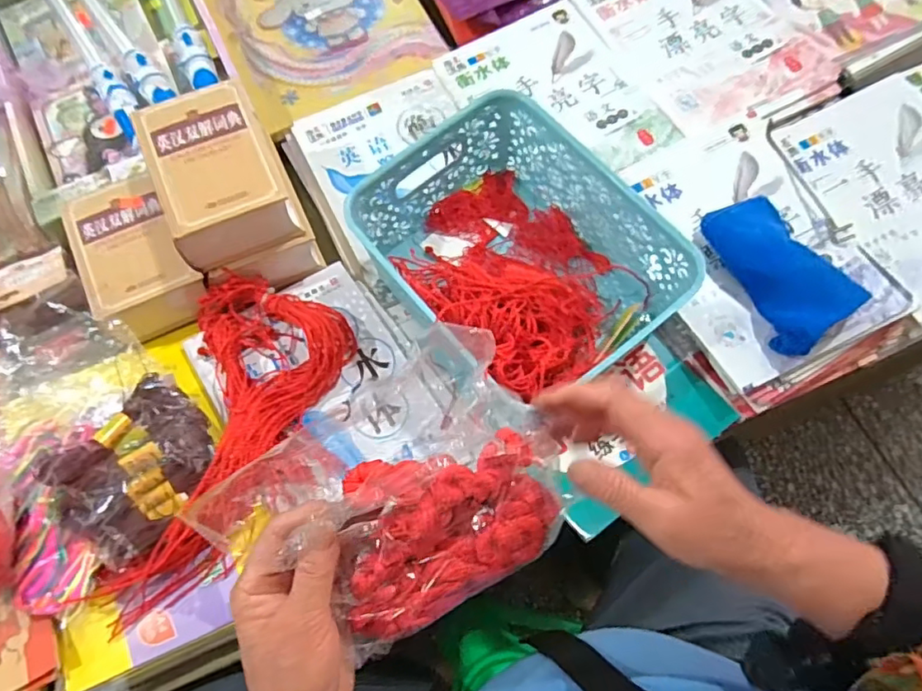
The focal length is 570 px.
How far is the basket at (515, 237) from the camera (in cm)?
53.2
